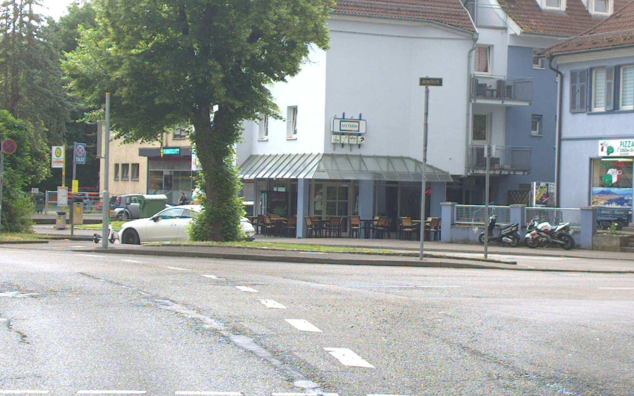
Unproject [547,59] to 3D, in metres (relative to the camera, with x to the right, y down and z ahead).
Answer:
(9.84, -5.87, 61.15)

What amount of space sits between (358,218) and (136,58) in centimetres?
2396

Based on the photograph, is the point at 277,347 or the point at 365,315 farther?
the point at 365,315

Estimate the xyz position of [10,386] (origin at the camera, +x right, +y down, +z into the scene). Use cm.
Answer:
(-232, 142, 1079)

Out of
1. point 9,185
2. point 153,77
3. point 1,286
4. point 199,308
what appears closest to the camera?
point 199,308

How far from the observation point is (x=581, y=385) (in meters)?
11.8

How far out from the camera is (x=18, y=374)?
37.3 ft

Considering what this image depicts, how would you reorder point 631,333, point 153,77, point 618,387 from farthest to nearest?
point 153,77 > point 631,333 > point 618,387

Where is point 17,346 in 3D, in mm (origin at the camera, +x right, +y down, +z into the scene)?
(-2808, 1379, 13377)

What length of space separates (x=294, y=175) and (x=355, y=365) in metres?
45.4

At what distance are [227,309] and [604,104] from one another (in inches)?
1481

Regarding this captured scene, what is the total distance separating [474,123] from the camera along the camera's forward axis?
192 feet

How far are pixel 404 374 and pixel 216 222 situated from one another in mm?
27287

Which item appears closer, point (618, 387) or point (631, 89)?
point (618, 387)

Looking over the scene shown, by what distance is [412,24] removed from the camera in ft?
189

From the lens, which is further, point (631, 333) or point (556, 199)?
point (556, 199)

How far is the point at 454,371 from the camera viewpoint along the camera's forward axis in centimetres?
1244

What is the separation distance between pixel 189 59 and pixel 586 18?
97.2 feet

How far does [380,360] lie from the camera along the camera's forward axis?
42.6 ft

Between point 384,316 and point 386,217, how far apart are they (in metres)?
37.7

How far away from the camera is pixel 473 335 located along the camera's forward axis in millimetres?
15721

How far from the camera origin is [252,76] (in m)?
39.1

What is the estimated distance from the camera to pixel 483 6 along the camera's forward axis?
59814 millimetres
